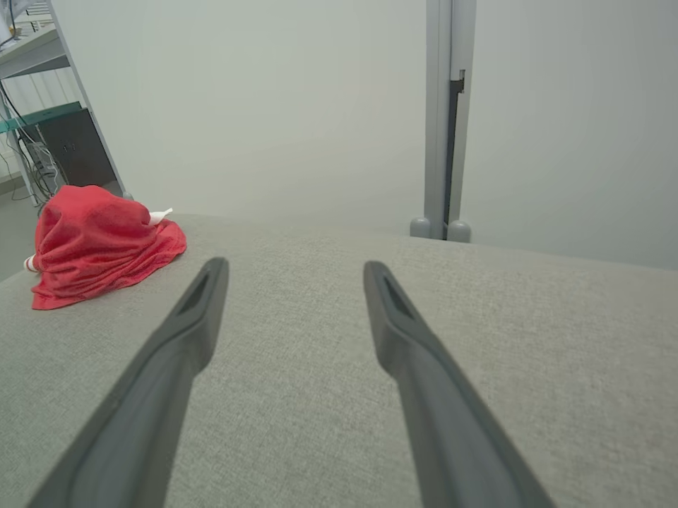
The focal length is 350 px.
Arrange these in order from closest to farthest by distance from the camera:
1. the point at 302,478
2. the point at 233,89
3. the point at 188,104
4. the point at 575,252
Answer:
the point at 302,478 → the point at 575,252 → the point at 233,89 → the point at 188,104

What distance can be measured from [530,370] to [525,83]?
18.41 inches

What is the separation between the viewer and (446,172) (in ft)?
2.154

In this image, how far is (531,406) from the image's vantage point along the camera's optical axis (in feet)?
0.670

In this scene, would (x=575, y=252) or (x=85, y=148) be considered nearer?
(x=575, y=252)

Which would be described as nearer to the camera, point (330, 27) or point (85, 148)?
point (330, 27)

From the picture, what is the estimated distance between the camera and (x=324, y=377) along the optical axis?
22.9 centimetres

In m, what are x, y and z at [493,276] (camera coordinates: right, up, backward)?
(0.135, -0.020, -0.322)

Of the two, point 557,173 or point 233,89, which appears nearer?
point 557,173

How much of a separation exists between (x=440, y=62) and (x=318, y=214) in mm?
389

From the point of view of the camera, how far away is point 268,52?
664 millimetres

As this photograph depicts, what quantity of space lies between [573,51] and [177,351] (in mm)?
619

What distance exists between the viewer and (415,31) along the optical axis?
0.549 meters

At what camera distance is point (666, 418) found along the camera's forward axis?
19.3 centimetres

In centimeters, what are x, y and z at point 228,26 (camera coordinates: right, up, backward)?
(-22.3, 46.4, -66.9)

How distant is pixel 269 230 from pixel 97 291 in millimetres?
214

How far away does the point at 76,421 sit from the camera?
0.215m

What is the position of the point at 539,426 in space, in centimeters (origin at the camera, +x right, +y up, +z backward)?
(10.6, -9.2, -19.4)

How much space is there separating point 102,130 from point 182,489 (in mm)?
1187

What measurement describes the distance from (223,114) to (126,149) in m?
0.456

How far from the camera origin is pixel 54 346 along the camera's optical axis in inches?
11.06

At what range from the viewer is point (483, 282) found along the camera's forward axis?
0.315 metres

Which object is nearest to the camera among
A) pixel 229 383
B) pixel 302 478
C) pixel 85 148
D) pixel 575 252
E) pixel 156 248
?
pixel 302 478
